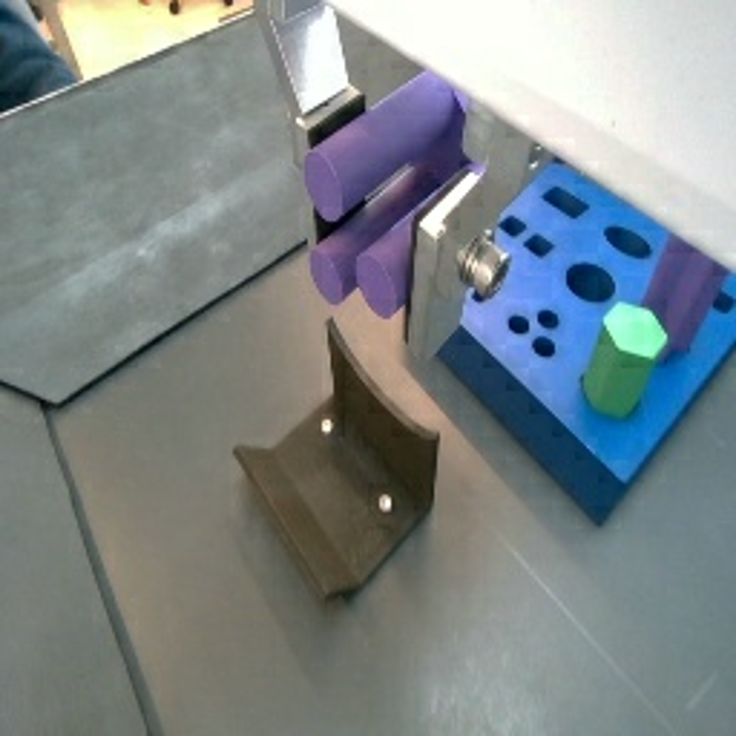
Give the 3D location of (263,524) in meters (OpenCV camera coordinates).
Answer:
(-0.077, 0.094, 0.358)

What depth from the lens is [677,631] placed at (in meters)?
0.301

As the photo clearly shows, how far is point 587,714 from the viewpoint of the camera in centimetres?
28.0

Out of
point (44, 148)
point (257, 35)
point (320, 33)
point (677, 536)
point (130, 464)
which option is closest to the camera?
point (320, 33)

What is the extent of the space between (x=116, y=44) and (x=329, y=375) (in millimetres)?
3195

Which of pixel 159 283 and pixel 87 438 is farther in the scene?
pixel 159 283

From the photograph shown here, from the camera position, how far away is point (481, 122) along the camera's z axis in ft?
0.315

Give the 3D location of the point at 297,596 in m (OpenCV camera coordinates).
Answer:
(-0.046, 0.126, 0.328)

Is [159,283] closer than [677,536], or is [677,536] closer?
[677,536]

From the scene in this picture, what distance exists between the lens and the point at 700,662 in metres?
0.291

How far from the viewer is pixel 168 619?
12.76 inches

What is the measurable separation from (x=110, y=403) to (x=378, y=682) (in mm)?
315

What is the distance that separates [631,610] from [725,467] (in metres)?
0.138

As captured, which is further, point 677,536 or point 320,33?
point 677,536

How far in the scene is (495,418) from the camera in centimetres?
39.8

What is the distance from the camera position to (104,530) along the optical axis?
1.189 ft

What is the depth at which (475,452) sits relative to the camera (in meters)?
0.381

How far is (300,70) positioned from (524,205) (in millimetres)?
405

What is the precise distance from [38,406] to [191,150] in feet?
0.818

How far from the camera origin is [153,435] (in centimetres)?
40.9

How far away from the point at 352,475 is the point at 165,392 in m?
0.200

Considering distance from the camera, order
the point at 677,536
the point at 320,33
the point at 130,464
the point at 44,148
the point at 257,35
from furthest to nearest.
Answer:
the point at 257,35
the point at 44,148
the point at 130,464
the point at 677,536
the point at 320,33

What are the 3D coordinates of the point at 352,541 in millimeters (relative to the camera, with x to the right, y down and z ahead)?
(-6, 99, 340)
